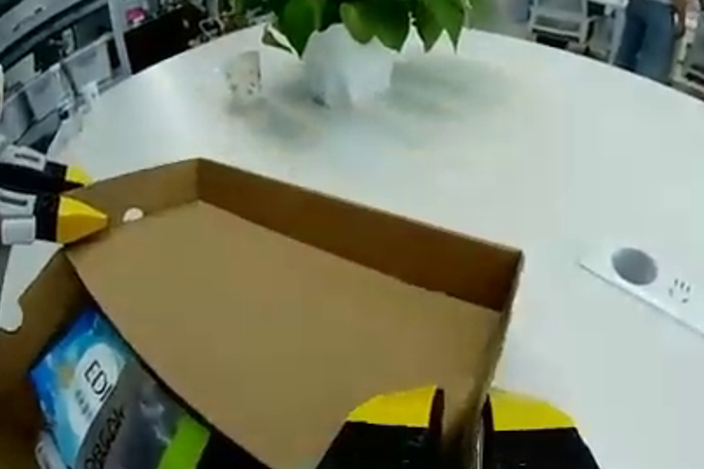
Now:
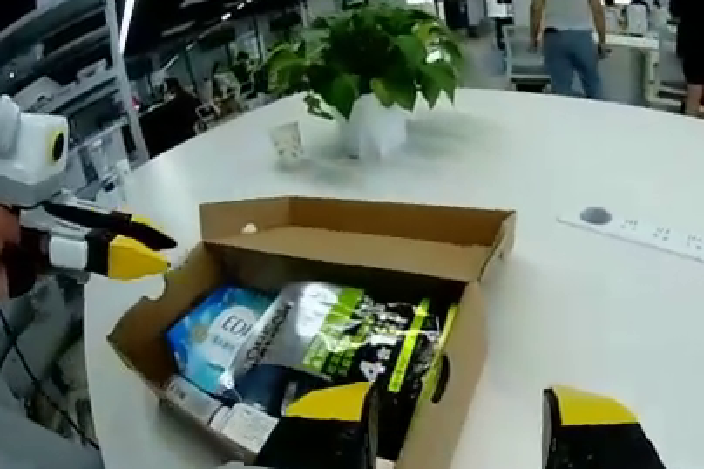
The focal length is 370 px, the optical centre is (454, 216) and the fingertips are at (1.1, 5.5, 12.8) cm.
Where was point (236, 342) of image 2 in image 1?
[93, 408]
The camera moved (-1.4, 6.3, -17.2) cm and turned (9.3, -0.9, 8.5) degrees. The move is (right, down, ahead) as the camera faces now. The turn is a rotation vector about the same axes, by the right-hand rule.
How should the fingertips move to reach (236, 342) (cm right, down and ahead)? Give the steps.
Same point in image 1: (93, 408)
Lens distortion: too large to triangulate
Depth by eye ≈ 27.5 cm
Right of the camera ≈ -19.6 cm
Down from the camera ≈ 11.3 cm
Offset = (right, down, depth) - fingertips = (-19.6, 11.3, 27.5) - (1.1, 5.5, 12.8) = (-20.7, 5.8, 14.7) cm
Between the fingers? no
